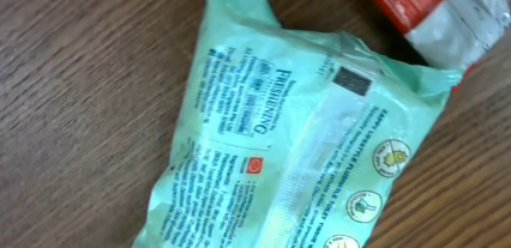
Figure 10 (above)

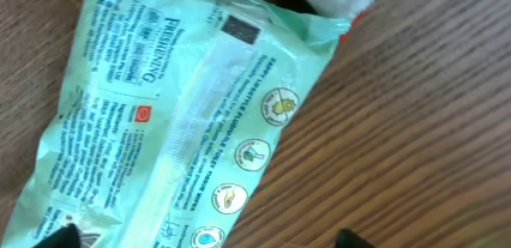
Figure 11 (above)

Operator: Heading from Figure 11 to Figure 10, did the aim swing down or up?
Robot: Up
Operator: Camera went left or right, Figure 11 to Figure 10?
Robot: Left
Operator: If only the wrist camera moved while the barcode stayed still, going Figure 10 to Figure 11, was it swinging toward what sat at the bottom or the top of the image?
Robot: The bottom
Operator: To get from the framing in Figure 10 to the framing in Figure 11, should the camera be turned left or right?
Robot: Right
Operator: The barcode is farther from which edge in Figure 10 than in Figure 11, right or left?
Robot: Left
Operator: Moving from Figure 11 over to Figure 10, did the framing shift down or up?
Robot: Up
